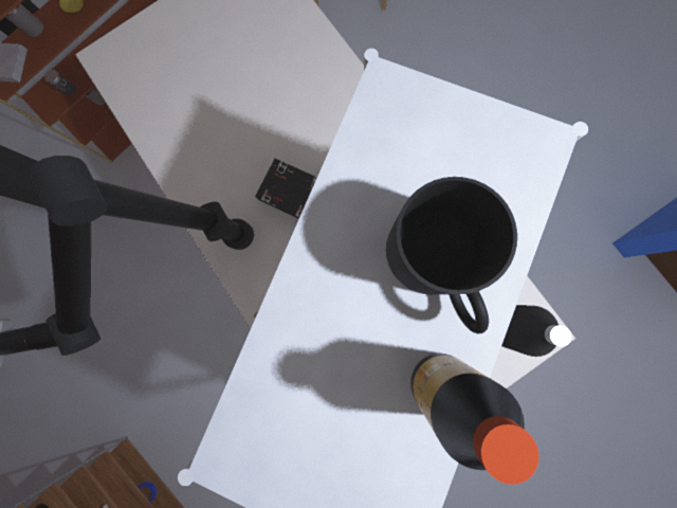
Compute the depth difference, the mug @ (453, 243) minus the bottle @ (474, 418).
That's about 13.6 centimetres.
Give me the depth of point (98, 345).
The depth is 182.6 centimetres.
Identify the one closer to the camera: point (647, 149) or point (358, 209).
Point (358, 209) is closer to the camera.
i need the depth for point (422, 196)
29.0 centimetres, roughly.
How far is point (597, 236) from where the picture was taken?
Point (597, 236) sits about 177.2 centimetres away.
